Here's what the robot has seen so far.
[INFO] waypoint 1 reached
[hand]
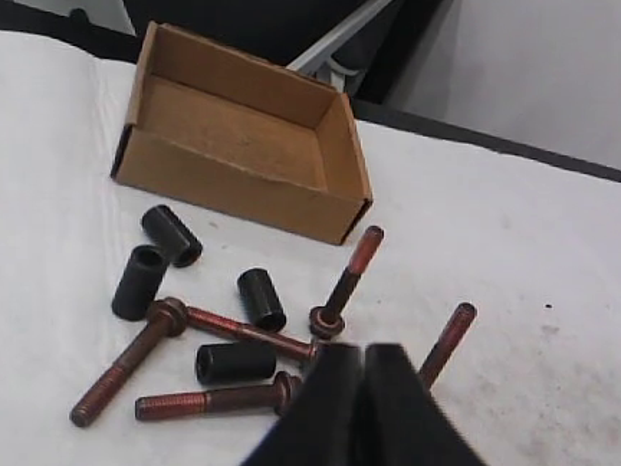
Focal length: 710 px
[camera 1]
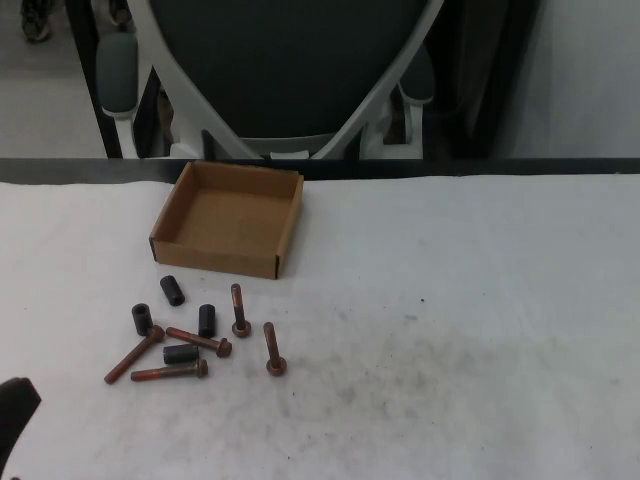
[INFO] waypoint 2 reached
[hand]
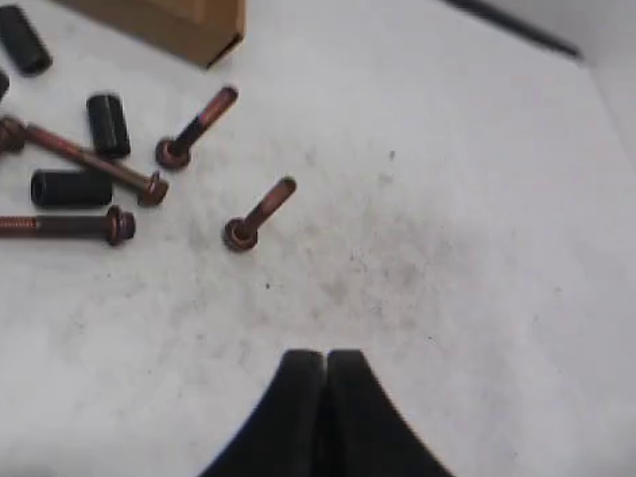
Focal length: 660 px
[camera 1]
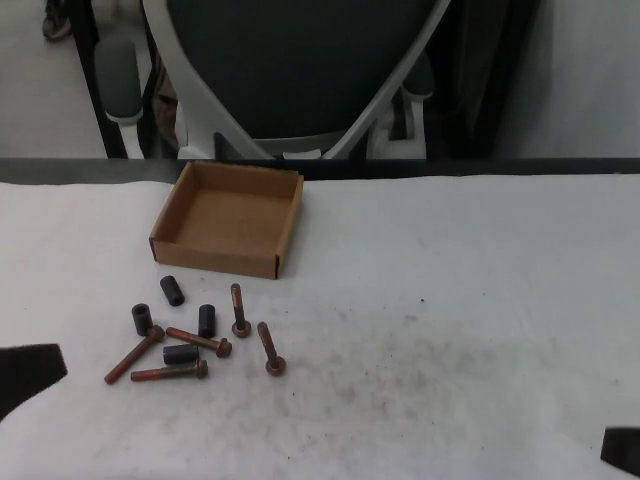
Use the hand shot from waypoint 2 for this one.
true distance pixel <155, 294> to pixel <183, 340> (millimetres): 27
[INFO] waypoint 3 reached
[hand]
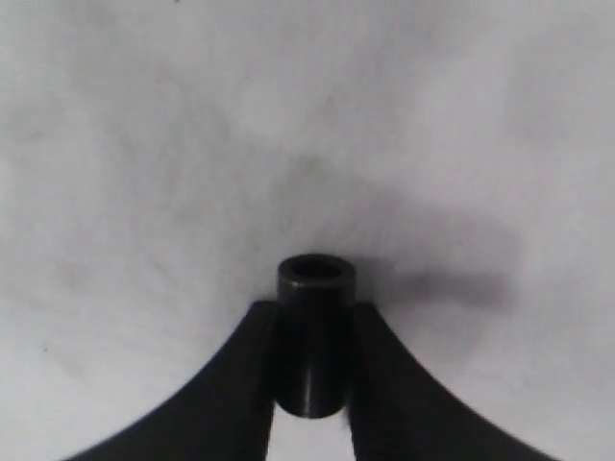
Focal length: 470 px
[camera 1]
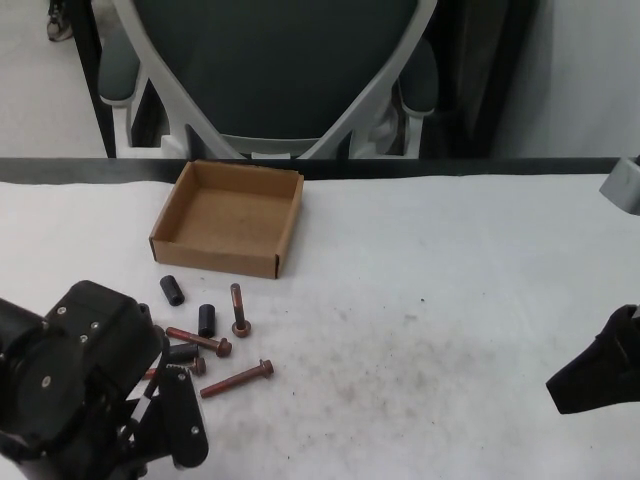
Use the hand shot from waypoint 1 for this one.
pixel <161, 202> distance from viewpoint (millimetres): 416
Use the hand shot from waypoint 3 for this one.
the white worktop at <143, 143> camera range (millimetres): 104
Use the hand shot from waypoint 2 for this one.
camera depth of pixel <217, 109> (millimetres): 338
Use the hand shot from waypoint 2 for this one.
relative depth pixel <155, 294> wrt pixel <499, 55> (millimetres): -407
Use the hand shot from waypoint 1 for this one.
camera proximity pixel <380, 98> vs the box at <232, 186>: box at <232, 186>
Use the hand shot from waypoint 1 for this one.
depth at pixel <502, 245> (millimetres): 555
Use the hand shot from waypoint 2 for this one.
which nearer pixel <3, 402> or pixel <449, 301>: pixel <3, 402>
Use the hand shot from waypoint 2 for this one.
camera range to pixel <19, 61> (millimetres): 332
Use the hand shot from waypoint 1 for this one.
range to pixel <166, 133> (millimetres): 473
